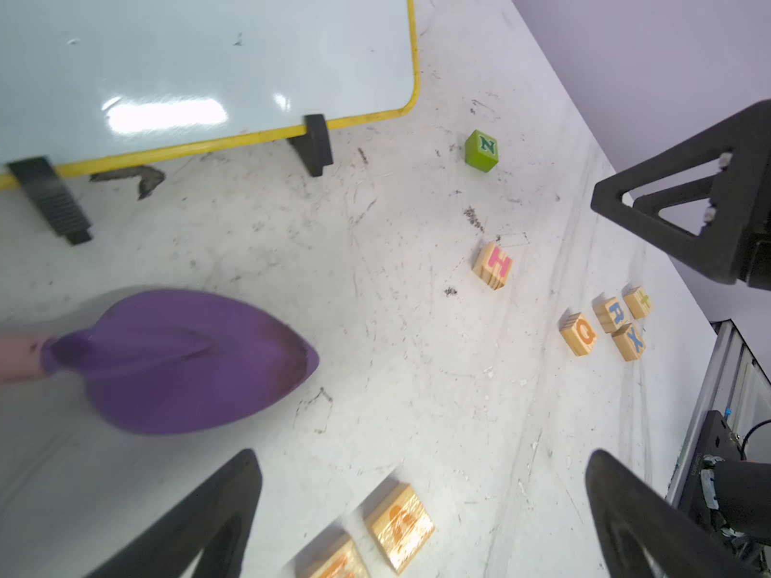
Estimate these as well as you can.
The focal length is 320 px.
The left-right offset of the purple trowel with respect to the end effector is 112 millimetres left.
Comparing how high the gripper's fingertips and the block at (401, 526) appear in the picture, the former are higher.
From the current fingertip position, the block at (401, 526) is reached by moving 15 millimetres left, 113 millimetres down and 46 millimetres forward.
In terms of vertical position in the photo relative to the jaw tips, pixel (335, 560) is further down.
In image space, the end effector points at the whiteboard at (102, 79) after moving up.
